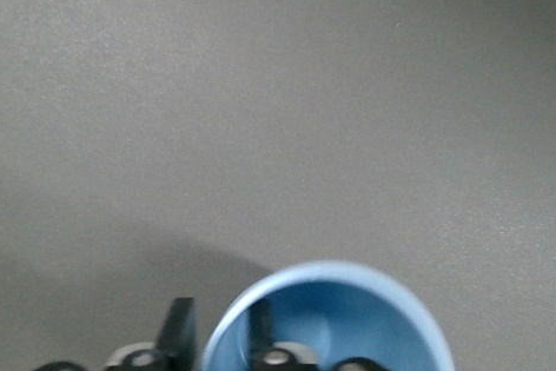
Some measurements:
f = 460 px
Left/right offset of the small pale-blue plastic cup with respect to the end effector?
right 5.3 cm
